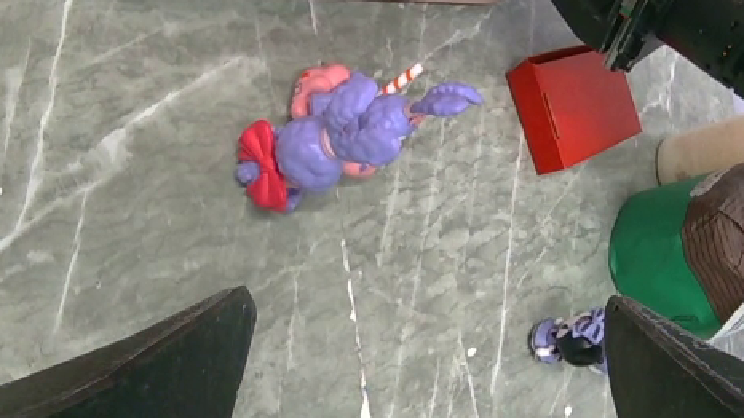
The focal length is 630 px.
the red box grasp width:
8 centimeters.
